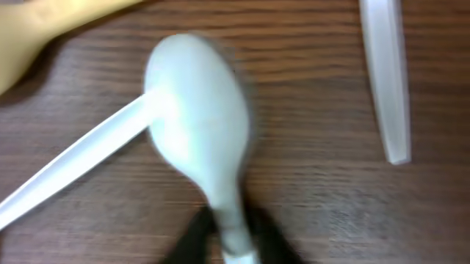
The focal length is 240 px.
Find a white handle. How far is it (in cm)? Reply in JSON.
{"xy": [113, 133], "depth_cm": 8.9}
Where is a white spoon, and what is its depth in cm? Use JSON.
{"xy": [200, 133], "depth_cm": 8.6}
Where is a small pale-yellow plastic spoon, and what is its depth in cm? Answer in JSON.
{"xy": [34, 20], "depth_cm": 7.6}
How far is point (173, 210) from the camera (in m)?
0.096
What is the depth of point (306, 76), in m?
0.086
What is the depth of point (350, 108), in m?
0.089
